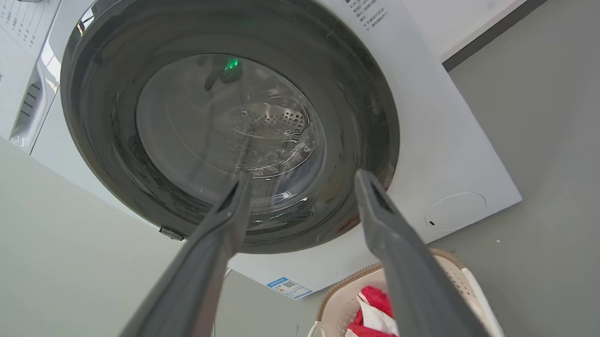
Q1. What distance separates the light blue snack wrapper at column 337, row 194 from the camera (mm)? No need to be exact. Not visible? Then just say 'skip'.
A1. skip

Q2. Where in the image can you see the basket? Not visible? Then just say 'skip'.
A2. column 344, row 304

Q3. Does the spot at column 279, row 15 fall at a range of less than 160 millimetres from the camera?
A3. No

